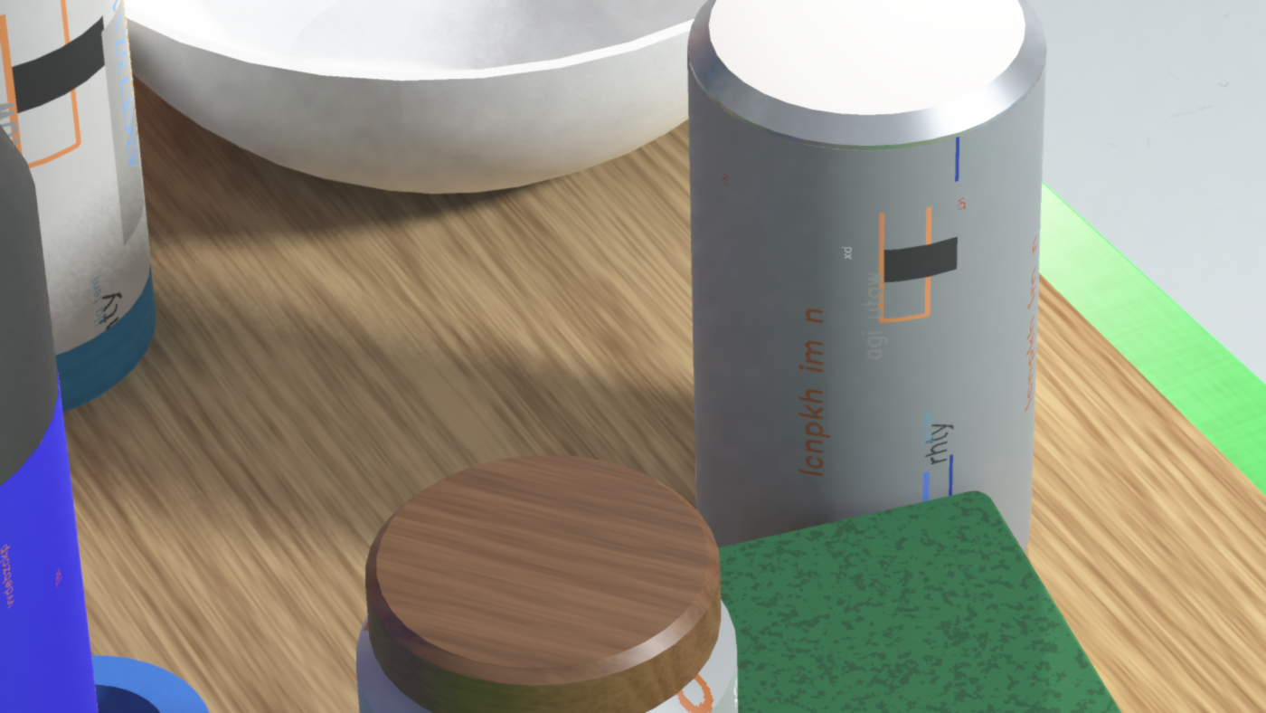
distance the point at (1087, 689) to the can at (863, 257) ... 8.8 cm
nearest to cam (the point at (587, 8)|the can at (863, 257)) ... The can at (863, 257)
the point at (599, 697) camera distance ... 80.3 cm
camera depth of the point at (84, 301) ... 101.0 cm
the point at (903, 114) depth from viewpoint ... 88.7 cm
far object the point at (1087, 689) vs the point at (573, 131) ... The point at (573, 131)
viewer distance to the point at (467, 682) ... 80.2 cm
